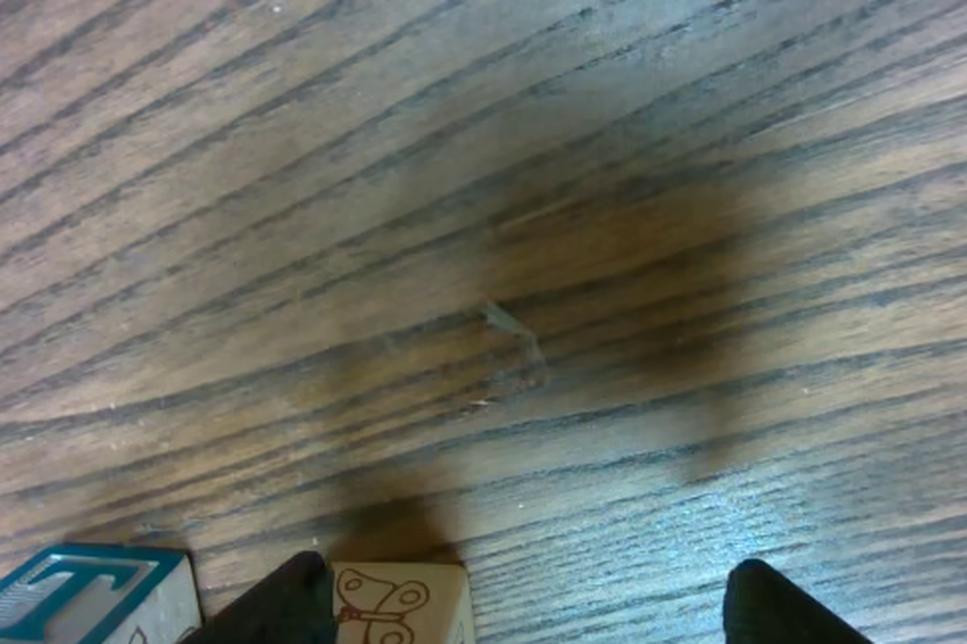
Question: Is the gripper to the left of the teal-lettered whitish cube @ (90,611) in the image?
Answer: no

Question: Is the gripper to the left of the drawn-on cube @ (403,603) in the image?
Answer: no

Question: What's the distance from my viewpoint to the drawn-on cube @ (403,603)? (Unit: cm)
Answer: I'd say 11.3 cm.

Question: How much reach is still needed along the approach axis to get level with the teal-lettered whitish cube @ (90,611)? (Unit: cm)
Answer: The teal-lettered whitish cube @ (90,611) is 0.9 cm ahead.

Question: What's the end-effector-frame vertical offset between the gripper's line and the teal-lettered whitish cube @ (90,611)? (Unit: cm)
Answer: Nudge it 1.4 cm down.

